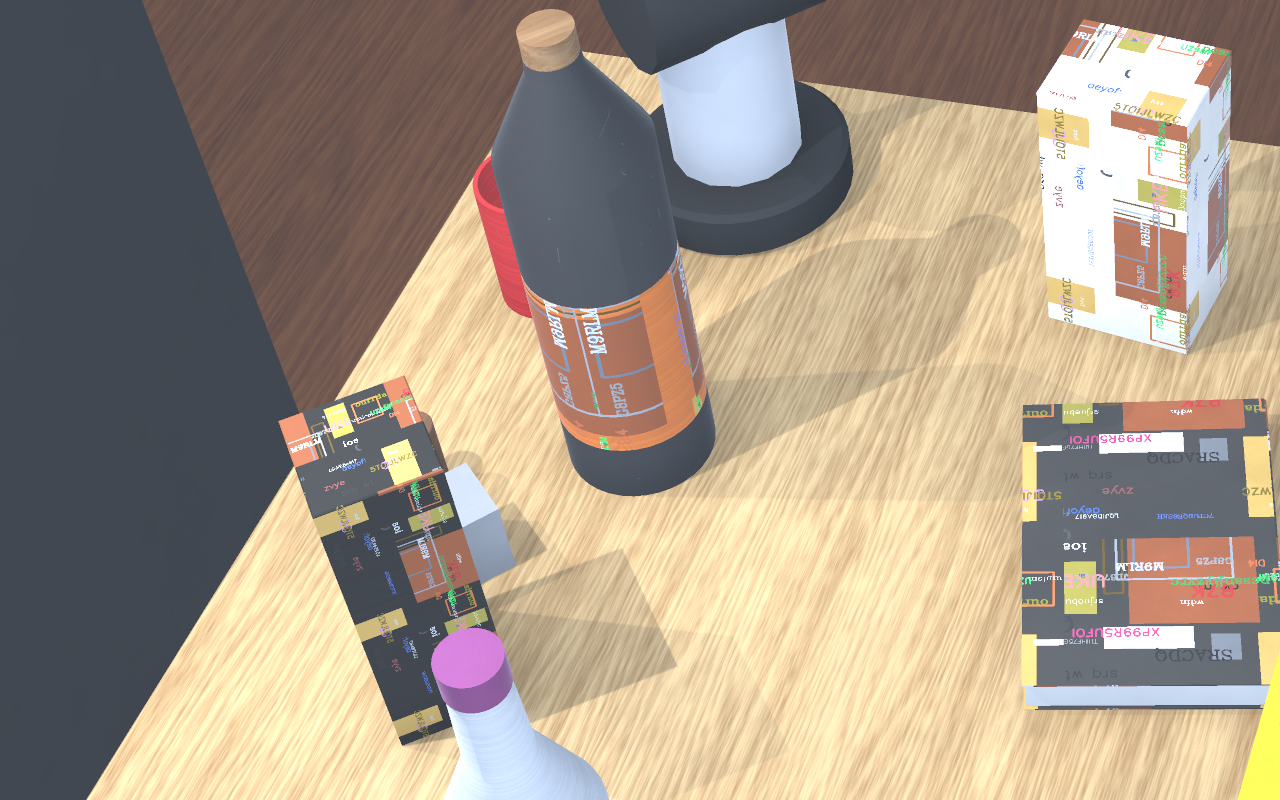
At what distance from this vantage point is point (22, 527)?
6.104 feet

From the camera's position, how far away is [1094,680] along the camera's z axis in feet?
4.166

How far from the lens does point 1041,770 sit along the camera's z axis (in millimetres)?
1263

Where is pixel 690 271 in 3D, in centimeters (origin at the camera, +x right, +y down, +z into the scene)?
(3.2, -8.1, 155.5)

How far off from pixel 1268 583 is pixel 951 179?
1.279 ft

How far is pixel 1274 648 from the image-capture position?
49.83 inches

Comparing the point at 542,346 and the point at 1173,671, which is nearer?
the point at 1173,671

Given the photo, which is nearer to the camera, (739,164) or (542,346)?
(542,346)

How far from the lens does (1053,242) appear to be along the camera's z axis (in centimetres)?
143.0

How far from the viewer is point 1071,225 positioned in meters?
1.412

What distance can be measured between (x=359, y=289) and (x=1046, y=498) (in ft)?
4.132

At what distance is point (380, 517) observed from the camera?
1214 mm

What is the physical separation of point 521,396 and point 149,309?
567 mm

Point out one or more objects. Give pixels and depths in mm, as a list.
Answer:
- bottle (601, 267): 1301 mm

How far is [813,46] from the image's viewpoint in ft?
8.681

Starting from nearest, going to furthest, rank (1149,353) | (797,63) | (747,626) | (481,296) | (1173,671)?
1. (1173,671)
2. (747,626)
3. (1149,353)
4. (481,296)
5. (797,63)

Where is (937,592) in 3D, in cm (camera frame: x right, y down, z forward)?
(16.3, 10.5, 135.2)

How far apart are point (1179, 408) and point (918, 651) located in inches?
8.25
